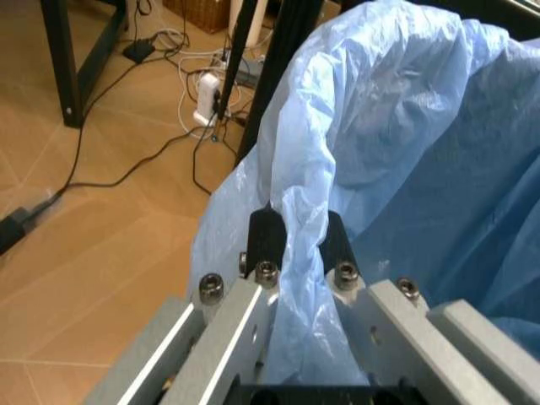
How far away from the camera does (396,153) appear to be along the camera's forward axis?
16.5cm

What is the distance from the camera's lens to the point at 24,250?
29.46 inches

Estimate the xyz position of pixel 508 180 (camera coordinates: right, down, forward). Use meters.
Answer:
(0.145, -0.011, 0.165)

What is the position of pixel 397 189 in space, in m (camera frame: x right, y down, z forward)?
(0.083, -0.008, 0.176)

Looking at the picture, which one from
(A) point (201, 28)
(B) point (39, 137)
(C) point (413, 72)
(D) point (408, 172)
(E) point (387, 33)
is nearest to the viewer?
(E) point (387, 33)

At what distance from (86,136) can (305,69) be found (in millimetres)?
1175

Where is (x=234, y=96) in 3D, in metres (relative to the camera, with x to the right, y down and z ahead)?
(-0.185, -0.444, 1.484)

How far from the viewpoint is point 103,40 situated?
1254 mm

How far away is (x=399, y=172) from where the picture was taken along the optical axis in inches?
6.73

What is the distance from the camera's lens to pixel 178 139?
1169 millimetres

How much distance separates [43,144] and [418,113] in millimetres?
1189

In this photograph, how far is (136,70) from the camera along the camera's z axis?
1340 mm

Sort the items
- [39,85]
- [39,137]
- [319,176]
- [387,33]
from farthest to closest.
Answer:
[39,85] → [39,137] → [387,33] → [319,176]

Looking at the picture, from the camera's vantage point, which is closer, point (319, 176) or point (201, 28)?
point (319, 176)

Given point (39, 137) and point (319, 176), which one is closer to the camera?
point (319, 176)

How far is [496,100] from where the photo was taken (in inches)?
5.97

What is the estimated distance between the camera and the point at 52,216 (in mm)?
821

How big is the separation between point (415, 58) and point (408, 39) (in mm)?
13

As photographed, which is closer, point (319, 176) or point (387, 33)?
point (319, 176)

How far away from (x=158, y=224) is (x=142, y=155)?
0.879 ft

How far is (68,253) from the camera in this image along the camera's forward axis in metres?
0.780

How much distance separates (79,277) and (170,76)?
0.916 meters
